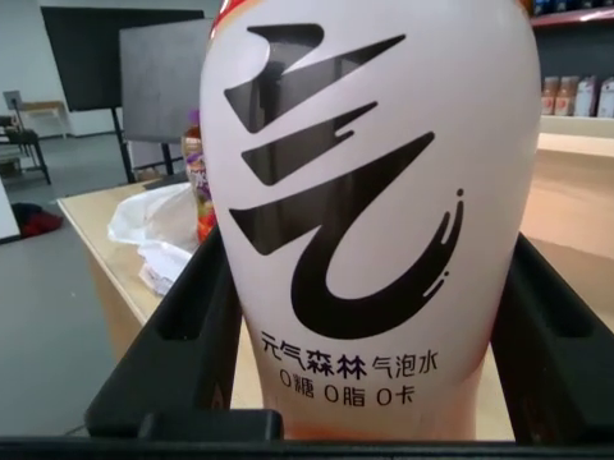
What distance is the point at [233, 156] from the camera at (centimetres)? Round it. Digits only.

7

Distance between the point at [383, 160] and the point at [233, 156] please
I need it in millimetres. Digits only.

27

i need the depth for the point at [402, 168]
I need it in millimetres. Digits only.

66

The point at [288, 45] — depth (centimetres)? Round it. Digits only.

6

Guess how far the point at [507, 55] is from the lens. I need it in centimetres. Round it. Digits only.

6

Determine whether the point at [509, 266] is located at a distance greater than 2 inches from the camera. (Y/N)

Y

